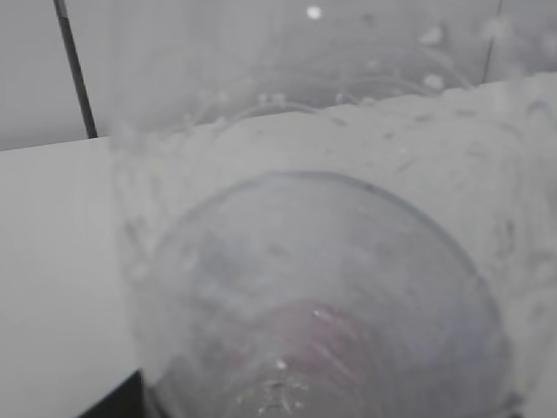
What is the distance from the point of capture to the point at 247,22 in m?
0.408

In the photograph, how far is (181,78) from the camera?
41.3cm

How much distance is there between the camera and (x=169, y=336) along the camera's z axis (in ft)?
0.732

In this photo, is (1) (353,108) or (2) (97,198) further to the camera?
(1) (353,108)

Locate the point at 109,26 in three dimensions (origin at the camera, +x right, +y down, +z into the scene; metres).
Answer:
(-0.123, -0.133, 0.368)

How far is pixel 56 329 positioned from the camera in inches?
8.96

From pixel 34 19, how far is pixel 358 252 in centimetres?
27.2

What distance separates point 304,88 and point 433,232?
8.15 inches

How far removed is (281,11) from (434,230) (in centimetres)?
22.7

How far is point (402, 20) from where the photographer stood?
0.459 metres

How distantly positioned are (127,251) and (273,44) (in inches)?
9.26

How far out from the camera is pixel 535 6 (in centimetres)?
48.8

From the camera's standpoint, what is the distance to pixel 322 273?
0.876 ft

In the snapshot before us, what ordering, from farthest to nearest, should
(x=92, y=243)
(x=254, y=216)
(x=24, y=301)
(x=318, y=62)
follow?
(x=318, y=62) > (x=254, y=216) > (x=92, y=243) > (x=24, y=301)

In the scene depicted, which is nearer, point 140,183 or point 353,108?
point 140,183

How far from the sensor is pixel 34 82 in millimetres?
372

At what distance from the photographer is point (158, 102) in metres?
0.414

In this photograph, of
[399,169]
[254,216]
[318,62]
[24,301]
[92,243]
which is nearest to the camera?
[24,301]

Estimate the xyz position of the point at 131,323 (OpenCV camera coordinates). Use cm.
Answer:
(-6.7, 5.3, 23.1)

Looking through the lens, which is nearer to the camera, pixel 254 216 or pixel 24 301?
pixel 24 301

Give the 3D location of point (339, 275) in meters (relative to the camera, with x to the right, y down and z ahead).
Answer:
(0.033, 0.036, 0.267)

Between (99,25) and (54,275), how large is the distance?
0.652ft

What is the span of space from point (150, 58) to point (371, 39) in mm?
200
